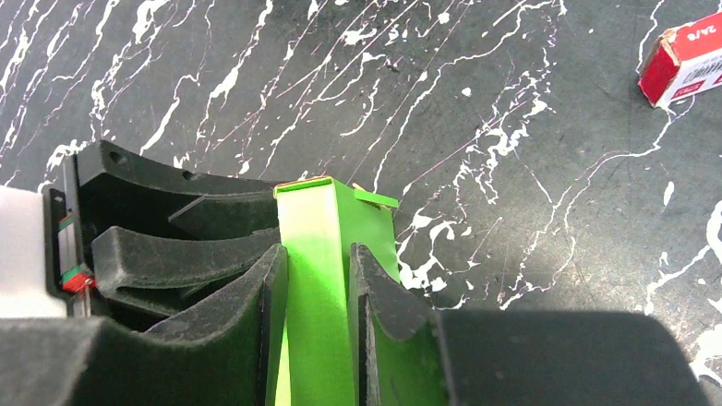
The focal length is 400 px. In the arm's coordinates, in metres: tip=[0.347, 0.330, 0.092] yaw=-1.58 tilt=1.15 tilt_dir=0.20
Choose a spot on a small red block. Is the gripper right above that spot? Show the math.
Small red block: at (686, 64)
Spot straight below the gripper: (318, 253)
Error right in the image ≈ 0.131 m
Error up in the image ≈ 0.065 m
Image right, in the arm's axes = (cos(yaw), sin(yaw)) = (cos(-1.58), sin(-1.58)) = (-0.009, -1.000)
Image up, in the arm's axes = (-sin(yaw), cos(yaw)) = (1.000, -0.009)
Move = error right × image right + error up × image up = 0.131 × (-0.009, -1.000) + 0.065 × (1.000, -0.009) = (0.064, -0.132) m
Target = tip + move = (0.347, 0.330) + (0.064, -0.132) = (0.411, 0.198) m
Length of the move = √(0.064² + (-0.132)²) = 0.147 m
Lined up (within 0.02 m)? 0.147 ≥ 0.02, so no
